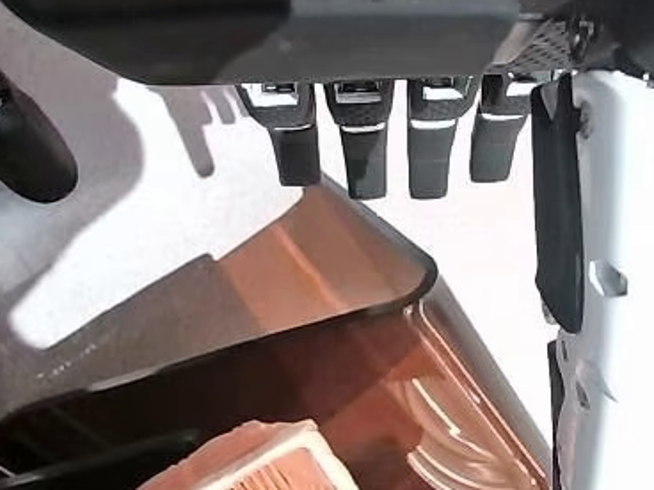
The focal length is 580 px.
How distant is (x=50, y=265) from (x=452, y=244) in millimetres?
464

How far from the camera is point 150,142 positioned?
59.6 cm

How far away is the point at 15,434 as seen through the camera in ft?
1.965

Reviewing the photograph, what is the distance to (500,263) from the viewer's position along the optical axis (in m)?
0.804

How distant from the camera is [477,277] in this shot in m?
0.794

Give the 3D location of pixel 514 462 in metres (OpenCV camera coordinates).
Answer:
(0.159, 0.185, 0.478)

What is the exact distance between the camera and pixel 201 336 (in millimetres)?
669

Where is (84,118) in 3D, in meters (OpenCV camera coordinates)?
(-0.224, -0.119, 0.569)

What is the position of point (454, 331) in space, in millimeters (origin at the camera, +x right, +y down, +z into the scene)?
(87, 59, 390)

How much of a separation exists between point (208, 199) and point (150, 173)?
63mm

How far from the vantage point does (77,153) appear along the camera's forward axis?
22.64 inches

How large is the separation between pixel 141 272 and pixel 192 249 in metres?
0.056

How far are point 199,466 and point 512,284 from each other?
608 millimetres

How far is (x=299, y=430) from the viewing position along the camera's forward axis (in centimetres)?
30.3

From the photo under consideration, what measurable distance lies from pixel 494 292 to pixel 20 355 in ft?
1.901

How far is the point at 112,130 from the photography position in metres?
0.580

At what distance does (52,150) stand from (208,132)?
142 millimetres

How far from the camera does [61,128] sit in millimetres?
565
